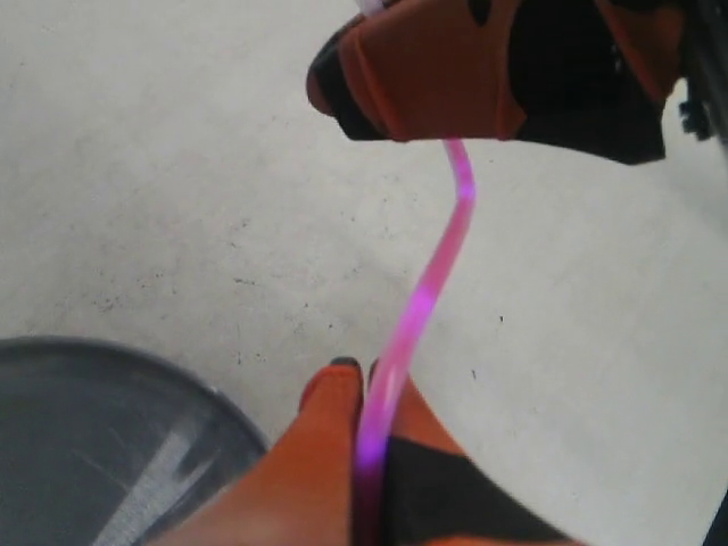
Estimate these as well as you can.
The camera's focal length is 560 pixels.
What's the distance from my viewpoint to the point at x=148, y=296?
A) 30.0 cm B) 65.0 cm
A
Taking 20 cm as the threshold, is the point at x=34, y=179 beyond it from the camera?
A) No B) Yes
B
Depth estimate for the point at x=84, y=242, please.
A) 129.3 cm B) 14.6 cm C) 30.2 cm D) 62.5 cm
C
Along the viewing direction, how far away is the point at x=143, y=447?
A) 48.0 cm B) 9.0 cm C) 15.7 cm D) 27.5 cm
D
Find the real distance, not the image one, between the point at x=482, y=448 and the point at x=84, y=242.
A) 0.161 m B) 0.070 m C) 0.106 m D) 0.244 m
D
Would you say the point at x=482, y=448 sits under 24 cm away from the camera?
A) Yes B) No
B
